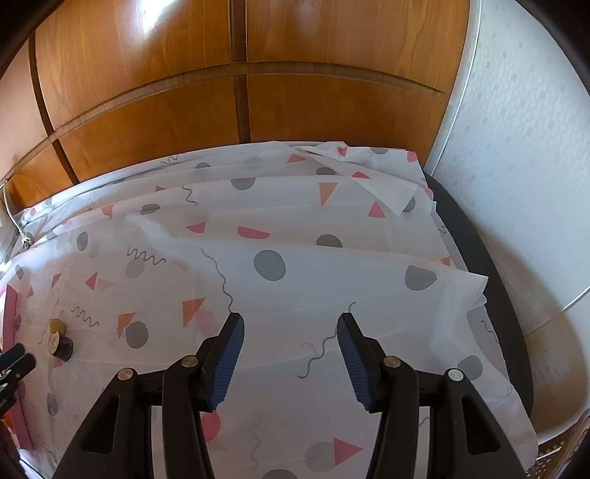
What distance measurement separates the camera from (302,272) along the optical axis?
0.200m

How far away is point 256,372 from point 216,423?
0.060 meters

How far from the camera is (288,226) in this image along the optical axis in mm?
264

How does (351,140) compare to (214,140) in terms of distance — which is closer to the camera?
(214,140)

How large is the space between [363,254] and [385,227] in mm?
104

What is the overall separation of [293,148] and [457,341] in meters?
0.339

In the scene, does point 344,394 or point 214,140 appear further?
point 214,140

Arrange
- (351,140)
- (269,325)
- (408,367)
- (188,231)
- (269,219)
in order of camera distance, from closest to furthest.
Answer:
(408,367), (269,325), (188,231), (269,219), (351,140)

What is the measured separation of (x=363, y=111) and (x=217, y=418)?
1.505 ft

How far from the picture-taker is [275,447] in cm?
13.7

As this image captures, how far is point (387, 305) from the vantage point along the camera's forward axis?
7.43 inches

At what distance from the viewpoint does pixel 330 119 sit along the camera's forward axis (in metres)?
0.325

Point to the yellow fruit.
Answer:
[56, 325]

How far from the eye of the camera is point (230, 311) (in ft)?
0.681

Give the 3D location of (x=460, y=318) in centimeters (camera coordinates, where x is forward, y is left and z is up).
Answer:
(16.4, -15.9, -5.7)

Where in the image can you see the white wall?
(522, 135)

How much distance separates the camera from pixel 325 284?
0.654 feet

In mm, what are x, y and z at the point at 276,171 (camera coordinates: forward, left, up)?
(316, 20, 126)

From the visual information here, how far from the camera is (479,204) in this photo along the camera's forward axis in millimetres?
295
